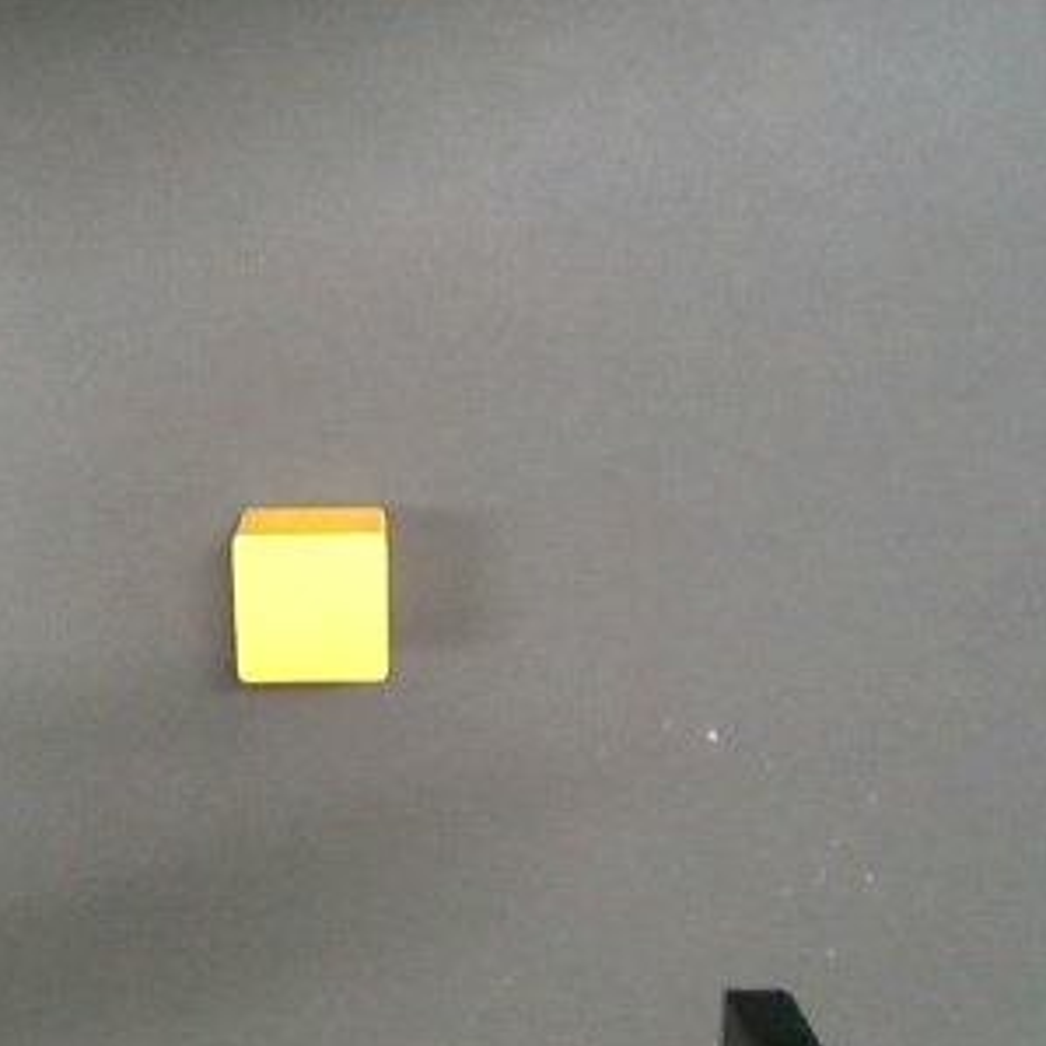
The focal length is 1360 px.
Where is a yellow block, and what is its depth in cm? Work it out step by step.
Pixel: (302, 564)
Opposite edges: (236, 596), (386, 596)
Apparent size = 386 − 236 = 150 px
True size ≈ 4.9 cm
Distance from the camera = focal length × true size ÷ apparent size = 1360 × 4.9 ÷ 150 = 44.4 cm
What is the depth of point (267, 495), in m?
0.486
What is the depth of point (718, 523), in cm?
49.1
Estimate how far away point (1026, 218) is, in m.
0.470
